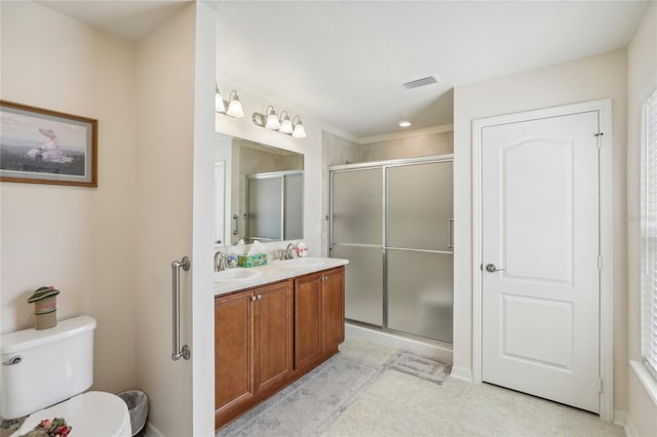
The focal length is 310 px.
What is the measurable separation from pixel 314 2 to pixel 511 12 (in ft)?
3.49

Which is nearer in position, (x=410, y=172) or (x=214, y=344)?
(x=214, y=344)

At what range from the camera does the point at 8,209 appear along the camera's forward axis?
156cm

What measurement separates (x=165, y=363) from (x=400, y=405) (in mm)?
1600

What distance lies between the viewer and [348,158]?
418 centimetres

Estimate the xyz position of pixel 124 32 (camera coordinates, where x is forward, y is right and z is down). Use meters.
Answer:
(1.90, -1.24, -1.14)

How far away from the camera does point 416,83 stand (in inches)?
101

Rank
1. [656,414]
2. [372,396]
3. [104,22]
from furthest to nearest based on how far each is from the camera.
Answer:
[372,396]
[104,22]
[656,414]

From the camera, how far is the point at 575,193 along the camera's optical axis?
216 centimetres

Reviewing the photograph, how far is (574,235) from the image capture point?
217cm

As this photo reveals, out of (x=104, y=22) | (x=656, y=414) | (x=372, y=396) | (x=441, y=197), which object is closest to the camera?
(x=656, y=414)

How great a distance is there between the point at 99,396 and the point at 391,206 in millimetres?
2791

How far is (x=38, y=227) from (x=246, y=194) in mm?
1408

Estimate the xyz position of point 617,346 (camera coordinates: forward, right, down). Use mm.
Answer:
(2021, 1878, 831)

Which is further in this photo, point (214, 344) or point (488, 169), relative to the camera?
point (488, 169)

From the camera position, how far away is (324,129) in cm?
369

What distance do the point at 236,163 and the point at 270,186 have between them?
434 millimetres

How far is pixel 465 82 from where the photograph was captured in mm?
2537

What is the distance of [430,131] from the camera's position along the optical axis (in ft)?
12.8

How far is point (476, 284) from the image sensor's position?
2.52 meters

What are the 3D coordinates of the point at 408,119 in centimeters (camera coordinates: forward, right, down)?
(352, 90, -112)

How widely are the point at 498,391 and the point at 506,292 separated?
76 cm

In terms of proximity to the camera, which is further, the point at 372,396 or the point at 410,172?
the point at 410,172
